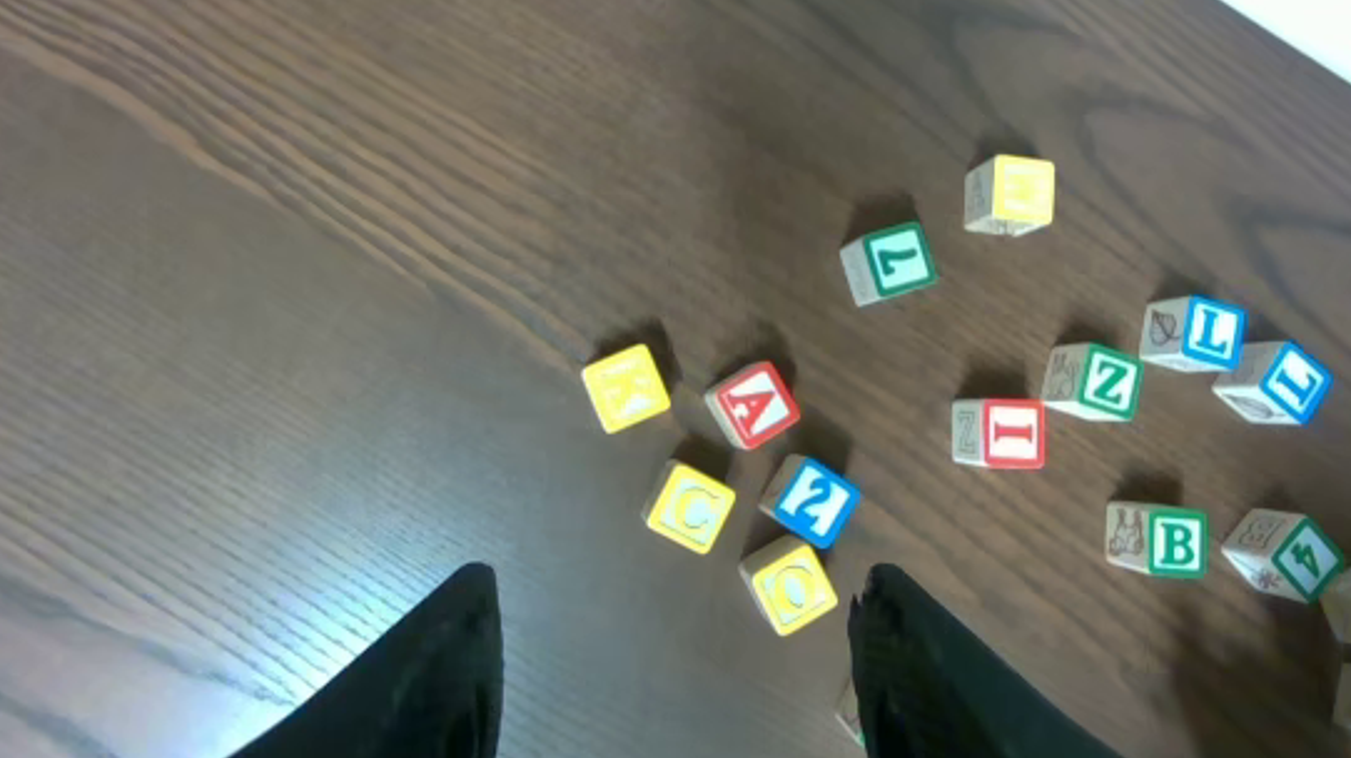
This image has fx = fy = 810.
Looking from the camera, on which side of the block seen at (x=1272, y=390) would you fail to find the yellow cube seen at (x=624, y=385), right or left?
right
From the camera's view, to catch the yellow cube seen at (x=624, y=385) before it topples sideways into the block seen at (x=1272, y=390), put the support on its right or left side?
right
